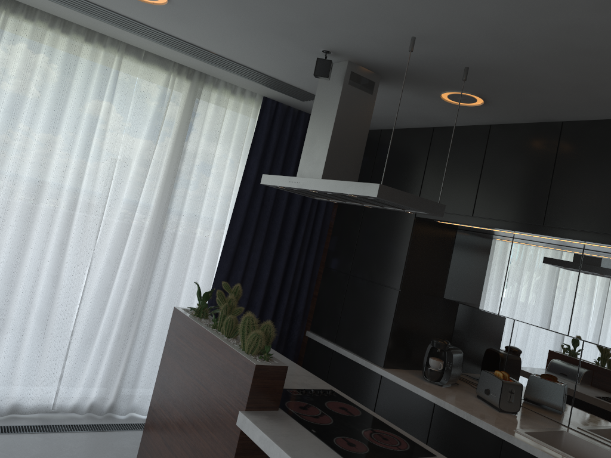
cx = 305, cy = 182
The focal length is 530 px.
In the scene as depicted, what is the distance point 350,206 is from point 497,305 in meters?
1.40

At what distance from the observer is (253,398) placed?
2.34 metres

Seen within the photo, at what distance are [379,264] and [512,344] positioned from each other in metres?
1.09

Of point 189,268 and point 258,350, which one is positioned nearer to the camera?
point 258,350

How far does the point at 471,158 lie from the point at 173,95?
2169mm

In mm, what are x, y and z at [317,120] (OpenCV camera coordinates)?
(66, -349, 3002)

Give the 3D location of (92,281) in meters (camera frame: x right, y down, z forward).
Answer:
(-1.47, 0.68, 3.62)

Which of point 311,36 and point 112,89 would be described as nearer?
point 311,36

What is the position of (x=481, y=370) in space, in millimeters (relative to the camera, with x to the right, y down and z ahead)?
(1291, 1387, 3873)

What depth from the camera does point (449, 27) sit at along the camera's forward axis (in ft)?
7.24

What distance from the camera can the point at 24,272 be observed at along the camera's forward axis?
3.41 m

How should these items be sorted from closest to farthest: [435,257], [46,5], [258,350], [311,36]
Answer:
[258,350] → [311,36] → [46,5] → [435,257]

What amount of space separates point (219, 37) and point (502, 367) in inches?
116

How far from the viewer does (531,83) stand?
263cm

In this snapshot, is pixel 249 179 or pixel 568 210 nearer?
pixel 568 210

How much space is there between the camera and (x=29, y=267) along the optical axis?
3.42 m

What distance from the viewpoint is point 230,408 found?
2.42m

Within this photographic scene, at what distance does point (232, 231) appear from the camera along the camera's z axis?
4.12 m

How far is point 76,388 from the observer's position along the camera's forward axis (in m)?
3.58

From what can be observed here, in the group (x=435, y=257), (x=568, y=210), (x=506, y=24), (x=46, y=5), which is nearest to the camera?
(x=506, y=24)

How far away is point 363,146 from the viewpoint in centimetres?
298

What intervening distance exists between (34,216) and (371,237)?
240 centimetres

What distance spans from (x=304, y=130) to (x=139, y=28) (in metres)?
1.68
